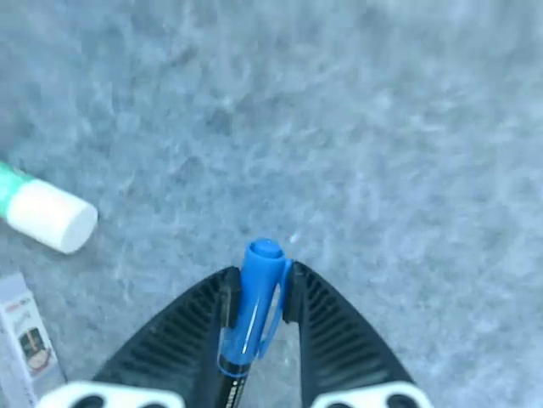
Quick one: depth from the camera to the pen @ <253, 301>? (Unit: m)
Roughly 0.121 m.

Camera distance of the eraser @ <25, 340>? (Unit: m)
Roughly 0.158 m.

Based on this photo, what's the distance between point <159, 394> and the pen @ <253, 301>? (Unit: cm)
Roughly 5.0 cm.

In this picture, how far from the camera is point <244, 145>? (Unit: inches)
Roughly 5.0 in.

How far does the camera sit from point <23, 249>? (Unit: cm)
Roughly 15.1 cm.

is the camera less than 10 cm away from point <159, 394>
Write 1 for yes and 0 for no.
1

